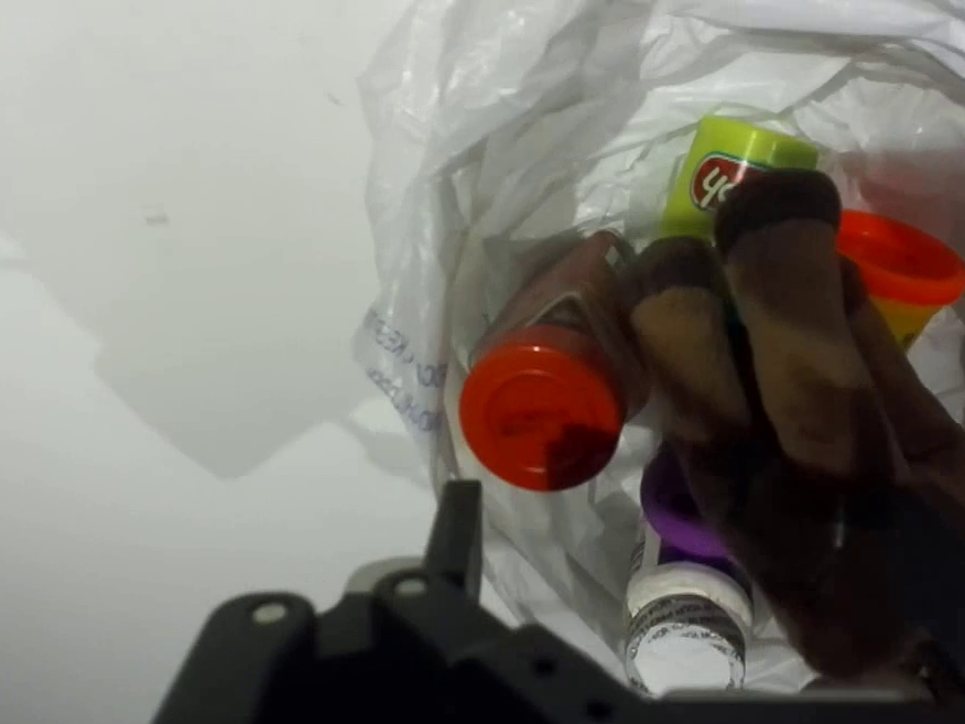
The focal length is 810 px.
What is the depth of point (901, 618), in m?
0.159
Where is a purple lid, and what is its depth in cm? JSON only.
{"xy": [678, 522], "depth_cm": 26.9}
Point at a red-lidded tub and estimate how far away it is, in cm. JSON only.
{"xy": [540, 412], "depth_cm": 21.1}
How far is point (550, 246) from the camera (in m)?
0.285
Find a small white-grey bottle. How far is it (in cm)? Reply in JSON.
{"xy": [689, 650], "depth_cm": 26.7}
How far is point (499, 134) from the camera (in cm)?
20.3
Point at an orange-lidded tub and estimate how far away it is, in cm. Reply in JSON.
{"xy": [903, 259], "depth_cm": 24.9}
